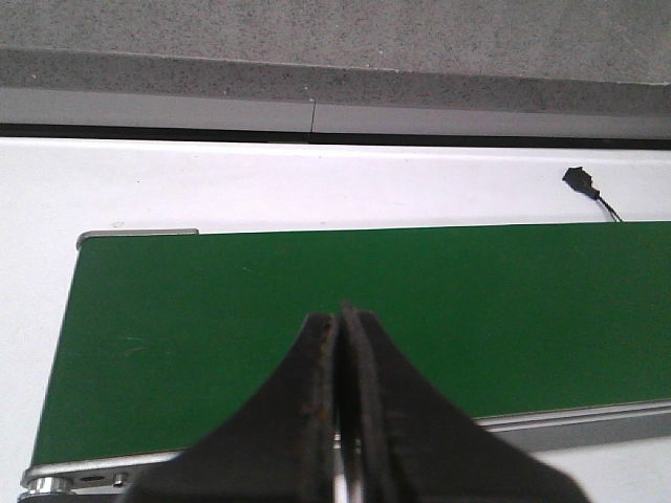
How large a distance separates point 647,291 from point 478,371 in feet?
0.52

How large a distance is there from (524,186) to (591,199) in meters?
0.07

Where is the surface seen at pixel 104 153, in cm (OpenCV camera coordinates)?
(-22.7, -7.3, 50.7)

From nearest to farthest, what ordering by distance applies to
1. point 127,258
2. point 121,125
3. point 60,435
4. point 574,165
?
point 60,435 < point 127,258 < point 121,125 < point 574,165

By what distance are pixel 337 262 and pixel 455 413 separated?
0.29 meters

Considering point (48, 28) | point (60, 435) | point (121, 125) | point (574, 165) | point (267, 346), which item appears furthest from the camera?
point (574, 165)

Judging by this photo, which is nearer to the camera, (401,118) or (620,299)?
(620,299)

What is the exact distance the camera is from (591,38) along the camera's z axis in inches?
23.63

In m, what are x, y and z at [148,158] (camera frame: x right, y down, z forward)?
(-0.186, -0.069, 0.510)

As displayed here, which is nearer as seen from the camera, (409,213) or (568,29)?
(409,213)

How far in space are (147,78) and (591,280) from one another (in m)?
0.41

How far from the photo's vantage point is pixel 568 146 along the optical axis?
618mm

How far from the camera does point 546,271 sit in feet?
1.26

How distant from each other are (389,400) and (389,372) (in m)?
0.01

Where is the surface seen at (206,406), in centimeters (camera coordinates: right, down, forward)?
(-7.2, 9.9, 28.6)

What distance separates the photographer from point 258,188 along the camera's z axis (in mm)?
504

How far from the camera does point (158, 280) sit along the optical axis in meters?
0.34

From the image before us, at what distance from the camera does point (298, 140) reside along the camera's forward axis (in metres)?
0.56

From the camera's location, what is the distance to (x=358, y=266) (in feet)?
1.20

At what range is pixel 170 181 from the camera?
0.49 m

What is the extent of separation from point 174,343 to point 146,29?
1.043ft

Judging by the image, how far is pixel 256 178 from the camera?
0.51m

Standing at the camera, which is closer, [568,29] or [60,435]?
[60,435]
